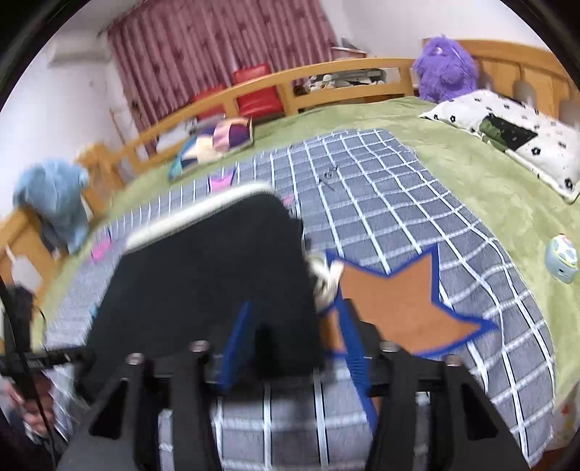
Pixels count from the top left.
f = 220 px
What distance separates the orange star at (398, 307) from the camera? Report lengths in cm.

18.0 cm.

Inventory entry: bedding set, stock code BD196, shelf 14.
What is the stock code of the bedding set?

BD196

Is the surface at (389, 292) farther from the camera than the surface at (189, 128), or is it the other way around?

The surface at (189, 128).

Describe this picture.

Black gripper fingers are in front of a bed with a wooden rail, a grey checked cover with a star on it, and a large piece of dark fabric lying on top.

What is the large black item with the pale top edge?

It looks like a piece of dark fabric draped or folded on the bed.

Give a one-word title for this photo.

Bed

